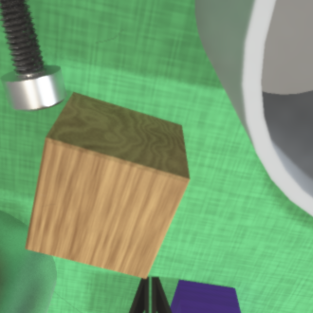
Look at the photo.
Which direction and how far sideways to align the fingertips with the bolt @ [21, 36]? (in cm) 4.6 cm left
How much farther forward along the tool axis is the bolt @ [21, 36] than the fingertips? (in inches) 1.1 in
